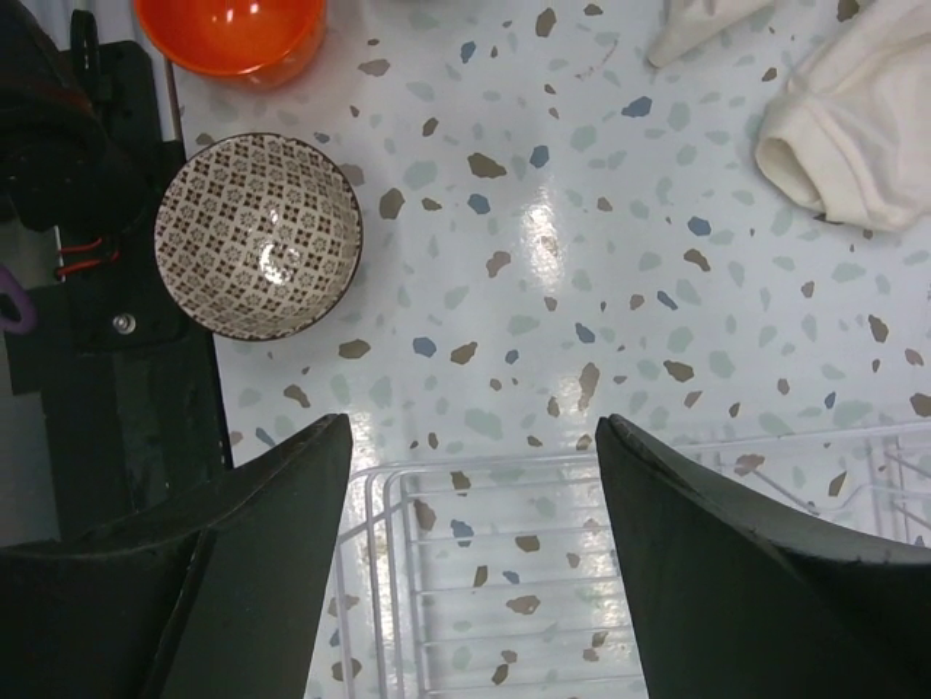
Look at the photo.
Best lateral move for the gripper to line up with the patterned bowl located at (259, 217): left.
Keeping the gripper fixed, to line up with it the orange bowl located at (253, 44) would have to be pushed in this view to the right.
